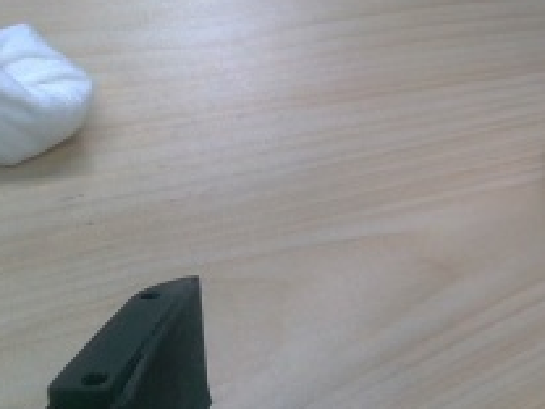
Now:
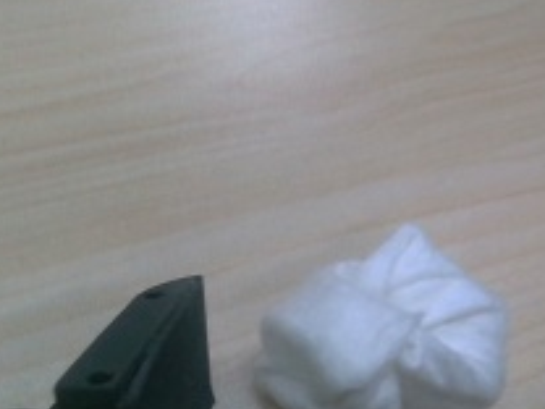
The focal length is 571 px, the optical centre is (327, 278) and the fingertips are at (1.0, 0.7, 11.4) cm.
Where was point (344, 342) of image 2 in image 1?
out of view
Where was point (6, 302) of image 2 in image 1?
out of view
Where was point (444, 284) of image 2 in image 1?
[44, 61]
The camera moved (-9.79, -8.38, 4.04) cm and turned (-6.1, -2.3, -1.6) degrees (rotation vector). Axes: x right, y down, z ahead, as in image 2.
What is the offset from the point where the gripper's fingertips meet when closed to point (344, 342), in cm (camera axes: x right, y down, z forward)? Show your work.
Match in image 1: out of view, so can't triangulate
Estimated depth ≈ 9.3 cm
Right of the camera = (x − centre x) × depth / focal length = (344 − 327) × 9.3 / 571 = 0.3 cm
Down from the camera = (y − centre y) × depth / focal length = (342 − 278) × 9.3 / 571 = 1.0 cm
Offset = (right, down, depth) − fingertips = (0.3, 1.0, 9.3) − (1.0, 0.7, 11.4) = (-0.7, 0.3, -2.1) cm
Between the fingers? yes
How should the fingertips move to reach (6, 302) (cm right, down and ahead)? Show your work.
Match in image 1: out of view, so can't triangulate
Estimated depth ≈ 12.1 cm
Right of the camera = (x − centre x) × depth / focal length = (6 − 327) × 12.1 / 571 = -6.8 cm
Down from the camera = (y − centre y) × depth / focal length = (302 − 278) × 12.1 / 571 = 0.5 cm
Offset = (right, down, depth) − fingertips = (-6.8, 0.5, 12.1) − (1.0, 0.7, 11.4) = (-7.8, -0.2, 0.7) cm
Between the fingers? no
